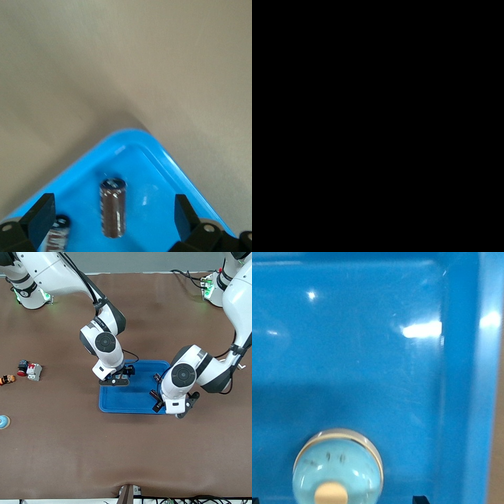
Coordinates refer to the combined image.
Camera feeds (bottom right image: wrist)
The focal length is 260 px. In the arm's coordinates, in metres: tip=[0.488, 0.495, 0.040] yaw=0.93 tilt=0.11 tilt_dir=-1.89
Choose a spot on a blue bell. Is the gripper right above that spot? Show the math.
Blue bell: at (337, 476)
Where the gripper would land: (336, 501)
Offset right in the picture ≈ 0.002 m
Offset up in the picture ≈ 0.019 m
Picture right, in the arm's axes = (cos(yaw), sin(yaw)) = (cos(0.93), sin(0.93)) = (0.598, 0.802)
Picture up, in the arm's axes = (-sin(yaw), cos(yaw)) = (-0.802, 0.598)
Move = offset right × picture right + offset up × picture up = 0.002 × (0.598, 0.802) + 0.019 × (-0.802, 0.598) = (-0.014, 0.013) m
Goal = tip + move = (0.488, 0.495) + (-0.014, 0.013) = (0.474, 0.508) m
Length of the move = √((-0.014)² + 0.013²) = 0.019 m
Lined up (within 0.02 m)? 0.019 < 0.02, so yes
